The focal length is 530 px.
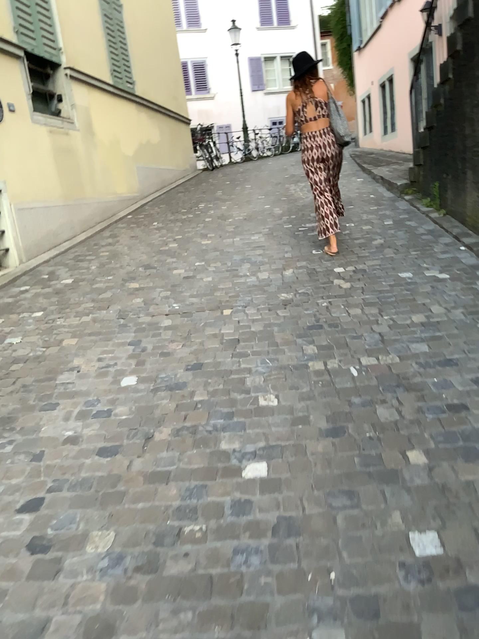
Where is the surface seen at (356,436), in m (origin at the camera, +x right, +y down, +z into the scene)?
(0.48, 0.51, 2.18)

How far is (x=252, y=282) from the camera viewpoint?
4168 mm

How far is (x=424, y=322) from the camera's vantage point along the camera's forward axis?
10.3 feet

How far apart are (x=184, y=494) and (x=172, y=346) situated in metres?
1.32

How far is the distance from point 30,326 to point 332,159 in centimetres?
282

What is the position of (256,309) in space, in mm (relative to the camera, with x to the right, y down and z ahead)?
(126, -20, 3609)

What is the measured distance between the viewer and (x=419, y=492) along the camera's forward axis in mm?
1843

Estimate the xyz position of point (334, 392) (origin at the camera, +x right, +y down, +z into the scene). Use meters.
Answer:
(0.45, 0.38, 2.52)

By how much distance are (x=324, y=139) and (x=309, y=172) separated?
29 cm

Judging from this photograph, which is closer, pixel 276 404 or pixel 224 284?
pixel 276 404

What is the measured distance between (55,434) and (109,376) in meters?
0.53

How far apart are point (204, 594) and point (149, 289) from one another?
116 inches

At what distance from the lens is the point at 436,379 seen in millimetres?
2525

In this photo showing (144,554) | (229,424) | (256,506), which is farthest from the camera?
(229,424)

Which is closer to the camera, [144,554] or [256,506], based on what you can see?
[144,554]

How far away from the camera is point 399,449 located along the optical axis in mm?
2072

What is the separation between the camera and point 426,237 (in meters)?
4.87

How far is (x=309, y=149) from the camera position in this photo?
459 cm

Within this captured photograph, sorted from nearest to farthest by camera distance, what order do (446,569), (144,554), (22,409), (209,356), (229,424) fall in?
(446,569)
(144,554)
(229,424)
(22,409)
(209,356)

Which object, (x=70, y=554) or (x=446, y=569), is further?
(x=70, y=554)

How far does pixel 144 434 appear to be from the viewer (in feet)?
7.69

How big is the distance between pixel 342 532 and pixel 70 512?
961mm

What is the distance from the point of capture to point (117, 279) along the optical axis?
461 cm
